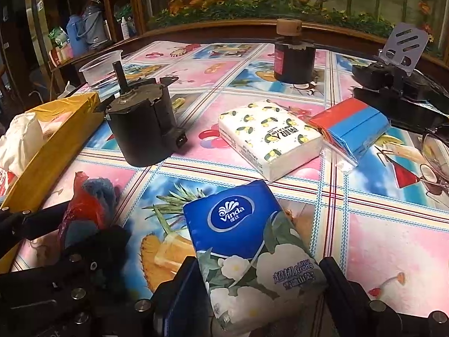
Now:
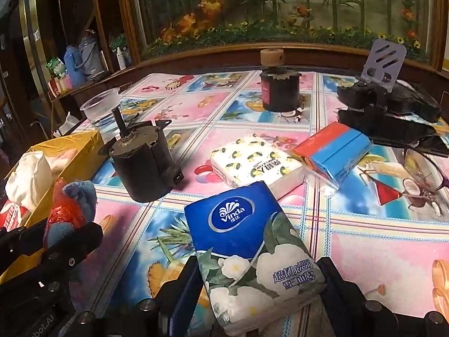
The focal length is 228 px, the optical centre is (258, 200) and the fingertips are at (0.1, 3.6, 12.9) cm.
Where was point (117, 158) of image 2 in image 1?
[115, 114]
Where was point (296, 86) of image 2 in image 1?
[312, 59]
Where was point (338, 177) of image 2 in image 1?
[357, 153]
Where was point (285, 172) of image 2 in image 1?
[303, 140]
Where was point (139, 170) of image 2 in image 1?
[138, 130]
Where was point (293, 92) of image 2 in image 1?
[309, 63]
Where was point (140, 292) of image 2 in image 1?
[131, 267]
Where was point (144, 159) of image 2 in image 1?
[145, 118]
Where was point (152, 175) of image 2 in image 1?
[153, 135]
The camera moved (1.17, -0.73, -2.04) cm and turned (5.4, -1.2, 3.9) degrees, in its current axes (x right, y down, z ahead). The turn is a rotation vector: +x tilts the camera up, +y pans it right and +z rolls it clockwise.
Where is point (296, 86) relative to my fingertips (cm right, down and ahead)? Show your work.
Match in image 1: (312, 59)
Lens distortion: too large to triangulate
Depth by eye ≈ 29.8 cm
Right of the camera ≈ 5.6 cm
Down from the camera ≈ -16.5 cm
Offset = (right, down, depth) − fingertips = (5.6, -16.5, 29.8) − (0.1, 3.6, 12.9) = (5.5, -20.1, 16.9) cm
Would the fingertips close on that exact spot? no
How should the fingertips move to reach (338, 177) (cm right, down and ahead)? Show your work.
Match in image 1: (357, 153)
Lens distortion: too large to triangulate
Depth by eye ≈ 20.1 cm
Right of the camera ≈ 7.5 cm
Down from the camera ≈ -2.1 cm
Offset = (right, down, depth) − fingertips = (7.5, -2.1, 20.1) − (0.1, 3.6, 12.9) = (7.4, -5.7, 7.2) cm
Would the fingertips close on that exact spot? no
